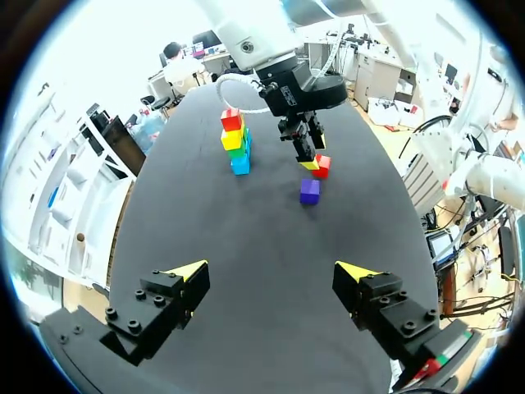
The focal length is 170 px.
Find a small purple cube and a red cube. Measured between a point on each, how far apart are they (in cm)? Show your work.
Small purple cube: pixel (310, 186), depth ~ 28.0 cm
Red cube: pixel (232, 118), depth ~ 26.6 cm
Offset in the image plane ~ 17.5 cm
Depth offset = 28.0 - 26.6 = 1.4 cm
Total distance = sqrt(offset in the image plane**2 + depth offset**2) = sqrt(17.5**2 + 1.4**2) = 17.6 cm
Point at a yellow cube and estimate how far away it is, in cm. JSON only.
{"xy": [232, 139], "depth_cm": 28.4}
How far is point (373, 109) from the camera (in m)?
1.495
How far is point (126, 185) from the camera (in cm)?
127.8
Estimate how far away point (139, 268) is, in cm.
25.7
